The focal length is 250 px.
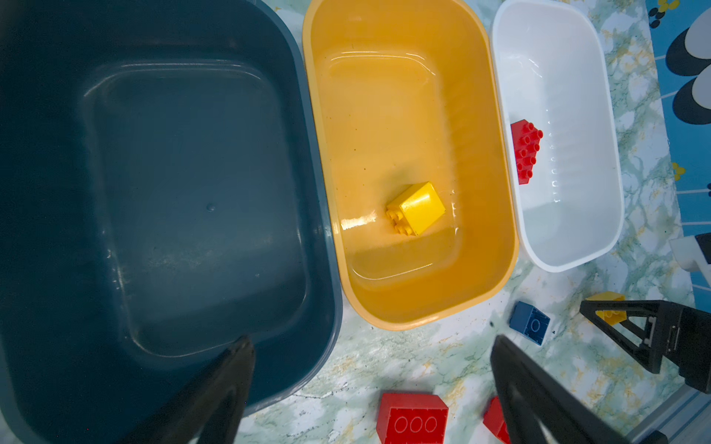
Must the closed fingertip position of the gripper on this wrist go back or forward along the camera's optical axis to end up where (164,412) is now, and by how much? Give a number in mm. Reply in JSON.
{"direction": "back", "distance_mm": 35}

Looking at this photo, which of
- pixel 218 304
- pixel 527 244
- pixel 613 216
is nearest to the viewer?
pixel 218 304

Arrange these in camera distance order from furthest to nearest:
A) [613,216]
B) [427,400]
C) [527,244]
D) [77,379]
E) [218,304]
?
[613,216] > [427,400] > [527,244] > [218,304] > [77,379]

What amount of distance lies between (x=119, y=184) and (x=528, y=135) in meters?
0.380

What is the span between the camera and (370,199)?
0.804 feet

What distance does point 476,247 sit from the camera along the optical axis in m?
0.254

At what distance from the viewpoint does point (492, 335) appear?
0.291 m

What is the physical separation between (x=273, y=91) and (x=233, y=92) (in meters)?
0.031

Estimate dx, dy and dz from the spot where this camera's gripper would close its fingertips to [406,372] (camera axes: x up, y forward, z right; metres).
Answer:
(-0.108, 0.160, 0.038)

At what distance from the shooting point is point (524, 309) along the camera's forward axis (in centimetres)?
28.8

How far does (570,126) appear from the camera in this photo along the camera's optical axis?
0.308m

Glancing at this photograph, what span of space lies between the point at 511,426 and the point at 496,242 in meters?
0.174

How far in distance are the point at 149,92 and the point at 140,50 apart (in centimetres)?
2.5

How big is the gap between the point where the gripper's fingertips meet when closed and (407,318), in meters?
0.101

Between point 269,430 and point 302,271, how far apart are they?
12.8 centimetres

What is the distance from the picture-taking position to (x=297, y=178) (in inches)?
8.52

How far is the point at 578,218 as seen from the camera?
12.20 inches

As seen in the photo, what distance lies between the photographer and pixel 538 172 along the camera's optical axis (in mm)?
321

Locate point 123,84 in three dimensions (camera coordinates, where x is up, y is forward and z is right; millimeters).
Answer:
(84, 183, -183)

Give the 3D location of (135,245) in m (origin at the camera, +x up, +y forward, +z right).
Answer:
(-0.027, 0.183, -0.174)

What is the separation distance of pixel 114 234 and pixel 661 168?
719mm

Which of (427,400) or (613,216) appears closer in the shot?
(427,400)

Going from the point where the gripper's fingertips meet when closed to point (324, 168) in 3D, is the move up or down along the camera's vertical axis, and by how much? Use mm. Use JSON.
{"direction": "up", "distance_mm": 75}

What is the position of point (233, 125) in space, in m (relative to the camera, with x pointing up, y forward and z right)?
(0.062, 0.205, -0.113)

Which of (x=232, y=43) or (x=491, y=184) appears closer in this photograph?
(x=232, y=43)

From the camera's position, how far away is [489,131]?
0.750 feet

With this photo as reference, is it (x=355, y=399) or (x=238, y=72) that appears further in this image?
(x=355, y=399)
